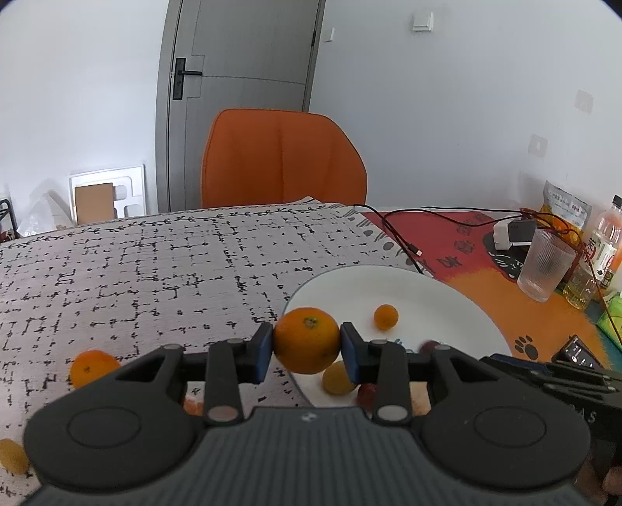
Input: If you covered the right half of this photo with your hand, would most of the white plate near (428, 296) still be visible?
A. yes B. no
Output: B.
Input: Suppose the picture is rotated 270 degrees clockwise. Is the white plate near (428, 296) then in the top or bottom half?
A. top B. bottom
Output: A.
